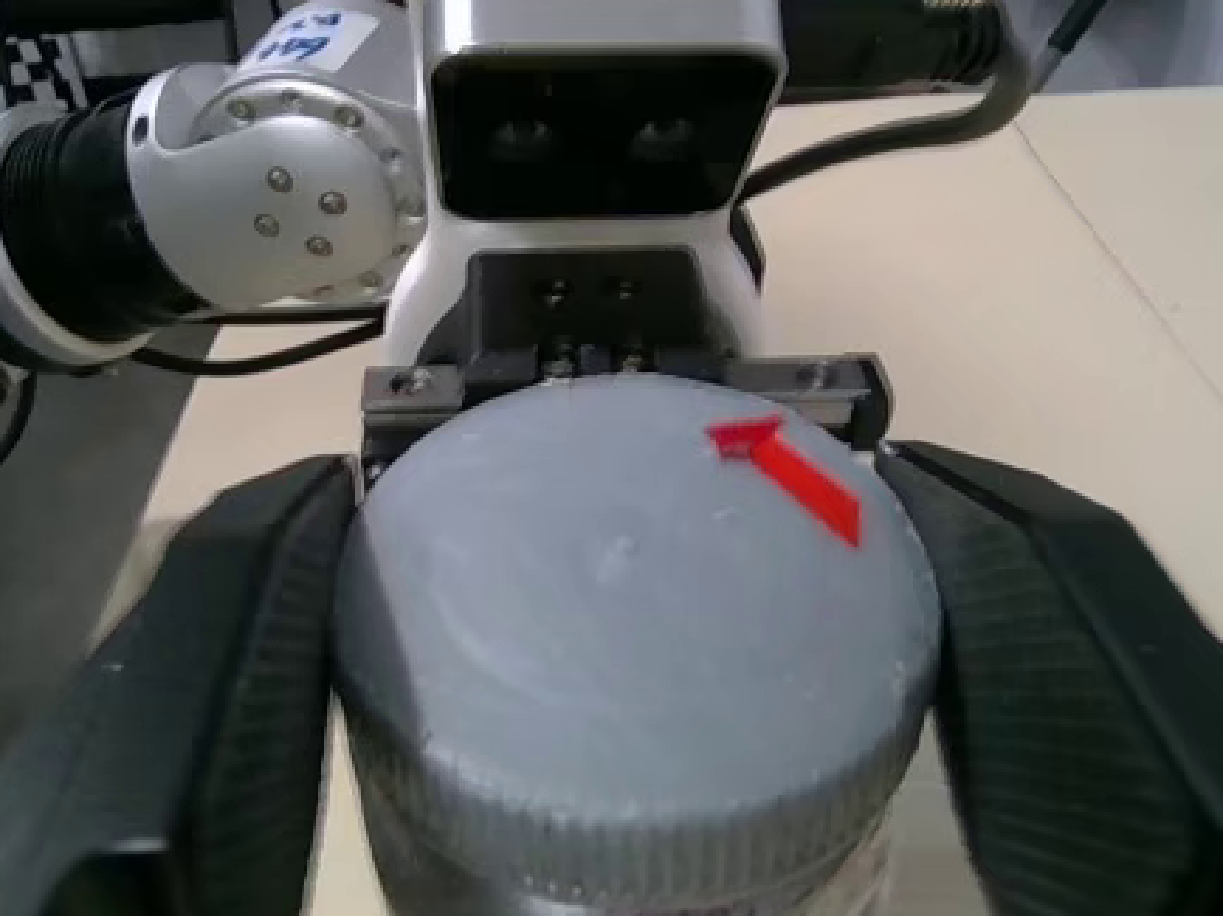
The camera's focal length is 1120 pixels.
**Question:** Measured side to side, is the grey lid located at (x=629, y=683) larger than 0.063 m?
**Answer:** no

**Question:** please estimate depth for the grey lid located at (x=629, y=683)
[metres] Roughly is fine. Number only.
**Answer:** 0.08

